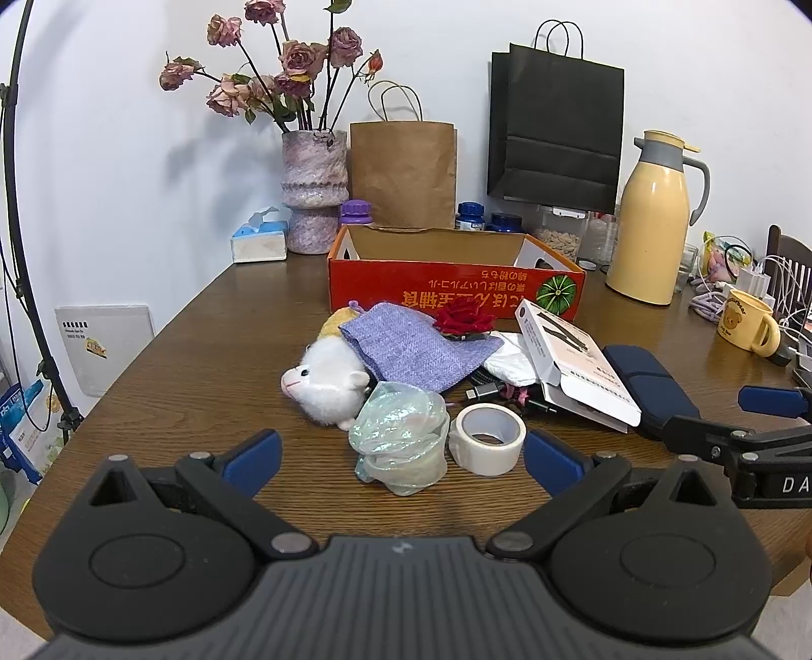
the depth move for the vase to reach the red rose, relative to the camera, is closer
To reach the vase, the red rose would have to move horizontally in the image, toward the left.
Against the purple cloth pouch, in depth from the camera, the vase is farther.
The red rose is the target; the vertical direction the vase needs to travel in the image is down.
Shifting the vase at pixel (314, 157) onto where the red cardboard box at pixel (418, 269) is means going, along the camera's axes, 17.3 cm to the right, 23.8 cm down and 17.1 cm back.
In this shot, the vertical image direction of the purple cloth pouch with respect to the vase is down.
